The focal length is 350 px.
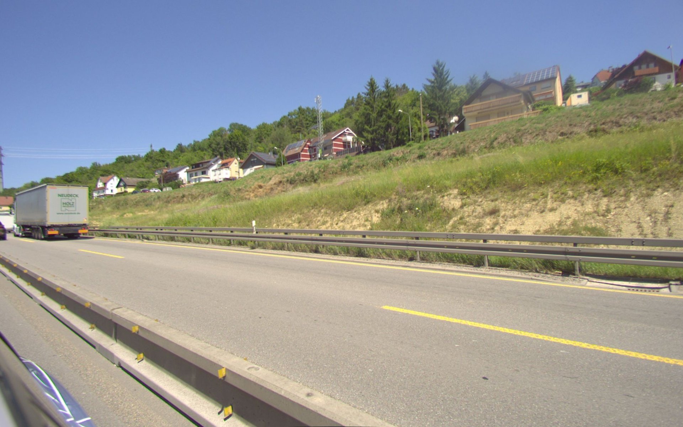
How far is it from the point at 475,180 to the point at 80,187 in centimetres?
2690

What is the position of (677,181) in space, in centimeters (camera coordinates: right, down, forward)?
(1095, -97, 1140)

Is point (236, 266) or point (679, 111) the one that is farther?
point (679, 111)

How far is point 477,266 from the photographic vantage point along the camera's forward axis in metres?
9.28

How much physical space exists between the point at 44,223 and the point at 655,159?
115ft

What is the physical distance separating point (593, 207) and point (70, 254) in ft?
67.8

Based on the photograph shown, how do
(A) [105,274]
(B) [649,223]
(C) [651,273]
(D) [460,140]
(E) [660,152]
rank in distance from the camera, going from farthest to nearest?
(D) [460,140] → (E) [660,152] → (B) [649,223] → (A) [105,274] → (C) [651,273]

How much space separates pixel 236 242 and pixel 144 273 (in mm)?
7568

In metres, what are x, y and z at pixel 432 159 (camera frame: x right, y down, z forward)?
(10.45, -5.51, 38.45)

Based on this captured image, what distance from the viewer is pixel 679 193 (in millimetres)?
10971

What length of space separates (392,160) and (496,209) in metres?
27.1

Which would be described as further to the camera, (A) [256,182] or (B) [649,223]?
(A) [256,182]

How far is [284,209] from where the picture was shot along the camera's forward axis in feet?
74.7

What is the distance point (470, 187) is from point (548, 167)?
10.1 ft

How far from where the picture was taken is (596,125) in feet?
89.8

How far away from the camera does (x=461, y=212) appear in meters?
14.5

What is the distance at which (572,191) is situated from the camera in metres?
13.0

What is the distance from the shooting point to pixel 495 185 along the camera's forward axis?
50.3ft

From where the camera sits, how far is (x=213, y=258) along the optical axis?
13.0 m

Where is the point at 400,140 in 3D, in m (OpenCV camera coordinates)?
(10.58, -11.52, 58.72)

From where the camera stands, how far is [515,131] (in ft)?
109

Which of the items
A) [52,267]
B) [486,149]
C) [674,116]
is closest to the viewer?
[52,267]

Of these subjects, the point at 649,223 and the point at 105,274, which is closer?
the point at 105,274
